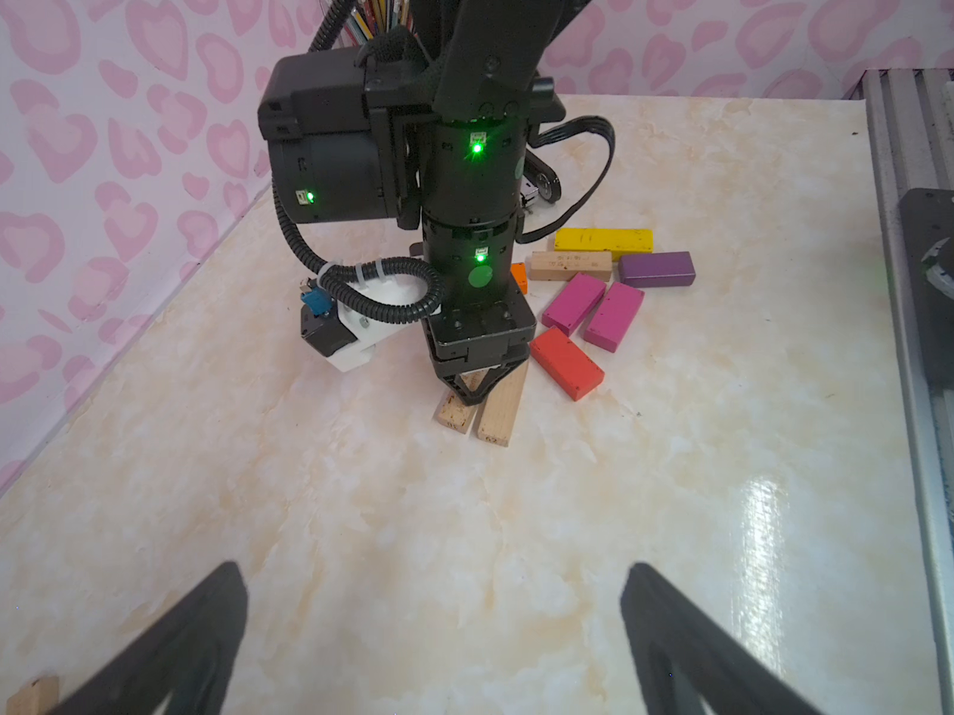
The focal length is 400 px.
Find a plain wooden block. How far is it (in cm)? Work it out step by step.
Pixel: (550, 264)
Endpoints: (530, 266), (612, 266)
Size in the image = 612 − 530 = 82 px
Actual size ≈ 7.7 cm
Distance = focal length × actual size / size in the image = 400 × 7.7 / 82 = 37.6 cm
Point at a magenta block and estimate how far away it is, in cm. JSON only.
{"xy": [570, 308], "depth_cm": 36.2}
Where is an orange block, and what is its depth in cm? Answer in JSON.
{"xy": [562, 358], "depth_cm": 33.9}
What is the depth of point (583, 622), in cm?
25.6
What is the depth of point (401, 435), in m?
0.35
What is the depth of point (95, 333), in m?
0.47
